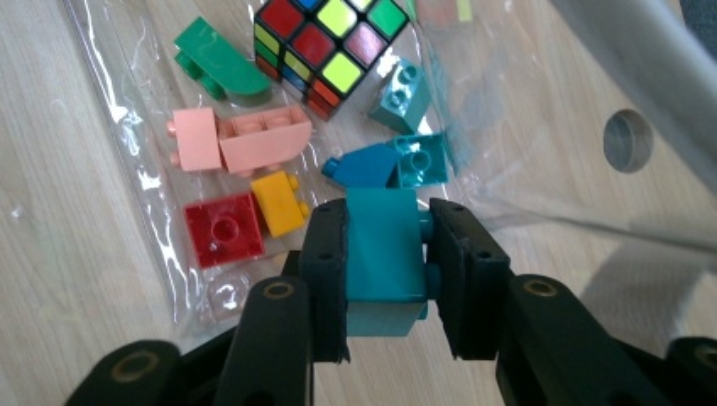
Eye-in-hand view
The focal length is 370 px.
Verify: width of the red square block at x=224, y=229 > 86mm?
nope

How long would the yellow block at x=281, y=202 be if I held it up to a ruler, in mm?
32

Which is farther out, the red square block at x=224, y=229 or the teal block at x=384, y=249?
red square block

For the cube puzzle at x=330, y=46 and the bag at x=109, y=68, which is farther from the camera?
bag

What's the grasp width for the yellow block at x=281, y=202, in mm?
20

